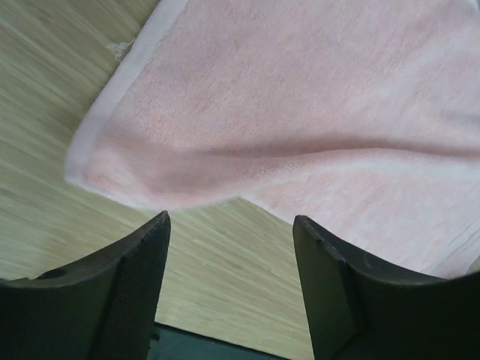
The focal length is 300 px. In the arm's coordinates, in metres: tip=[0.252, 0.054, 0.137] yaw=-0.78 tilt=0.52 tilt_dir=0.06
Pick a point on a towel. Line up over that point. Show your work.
Towel: at (331, 112)
Spot straight below the gripper: (182, 137)
Error right in the image ≈ 0.150 m
Error up in the image ≈ 0.008 m
Image right, in the arm's axes = (cos(yaw), sin(yaw)) = (cos(-0.78), sin(-0.78)) = (0.711, -0.703)
Image up, in the arm's axes = (-sin(yaw), cos(yaw)) = (0.703, 0.711)
Move = error right × image right + error up × image up = 0.150 × (0.711, -0.703) + 0.008 × (0.703, 0.711) = (0.112, -0.100) m
New position = tip + move = (0.252, 0.054) + (0.112, -0.100) = (0.364, -0.046) m
Length of the move = √(0.112² + (-0.100)²) = 0.150 m
Lined up to begin with (within 0.02 m)? 0.150 ≥ 0.02, so no
